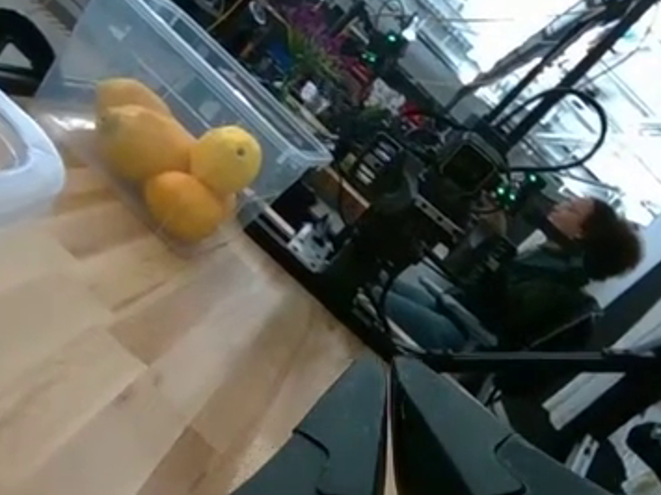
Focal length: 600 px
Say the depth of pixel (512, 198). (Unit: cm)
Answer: 62.8 centimeters.
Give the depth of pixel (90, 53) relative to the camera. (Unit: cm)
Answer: 53.6 centimeters.
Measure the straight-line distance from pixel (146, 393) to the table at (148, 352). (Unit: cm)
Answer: 4.2 centimeters.
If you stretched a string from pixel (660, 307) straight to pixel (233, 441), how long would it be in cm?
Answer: 378.1 centimeters.
